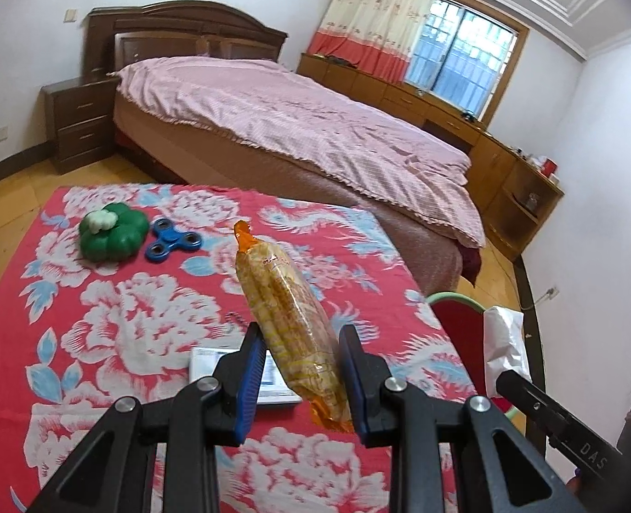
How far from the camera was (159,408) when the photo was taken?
0.065 metres

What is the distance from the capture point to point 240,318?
0.269 m

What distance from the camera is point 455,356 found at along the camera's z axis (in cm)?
31.9

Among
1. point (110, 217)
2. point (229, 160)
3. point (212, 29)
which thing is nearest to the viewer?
point (110, 217)

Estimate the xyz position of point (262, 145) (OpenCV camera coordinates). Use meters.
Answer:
(-0.179, -0.380, 0.899)

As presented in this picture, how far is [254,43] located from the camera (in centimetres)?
208.3

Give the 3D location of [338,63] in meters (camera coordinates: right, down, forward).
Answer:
(0.287, -2.256, 2.741)

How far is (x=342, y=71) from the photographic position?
2.769m

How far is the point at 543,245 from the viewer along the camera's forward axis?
1672 mm

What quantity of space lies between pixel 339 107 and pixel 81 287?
71.18 inches

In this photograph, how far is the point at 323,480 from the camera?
6.84 inches

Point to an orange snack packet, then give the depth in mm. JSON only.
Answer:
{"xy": [287, 318], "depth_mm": 105}

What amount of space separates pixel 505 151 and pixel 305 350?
3.037 m

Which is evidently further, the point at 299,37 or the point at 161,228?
the point at 299,37

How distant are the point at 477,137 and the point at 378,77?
126.0cm

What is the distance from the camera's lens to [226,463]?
16.4cm

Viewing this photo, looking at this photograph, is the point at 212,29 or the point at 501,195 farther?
the point at 501,195

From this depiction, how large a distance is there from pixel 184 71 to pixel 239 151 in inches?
37.70

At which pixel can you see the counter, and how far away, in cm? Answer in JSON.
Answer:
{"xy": [125, 304], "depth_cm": 22.8}
